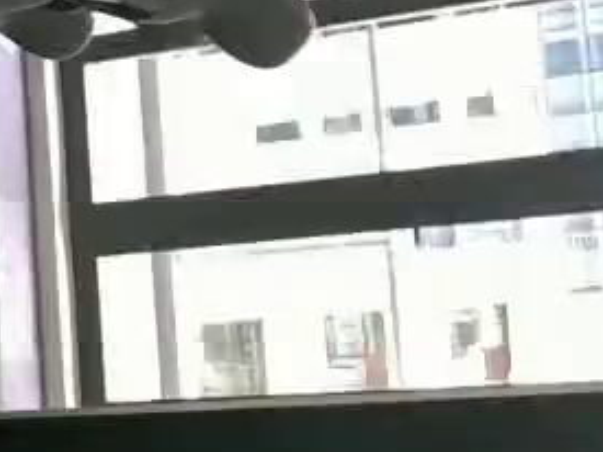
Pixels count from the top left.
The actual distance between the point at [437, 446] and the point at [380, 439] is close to 0.020 m.
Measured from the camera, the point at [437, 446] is 0.365 m away.
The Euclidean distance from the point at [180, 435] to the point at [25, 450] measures 0.070 m.
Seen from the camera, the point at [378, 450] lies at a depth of 0.368 m.
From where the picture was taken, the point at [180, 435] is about 0.378 m away.
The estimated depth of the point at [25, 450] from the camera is 0.386 m.
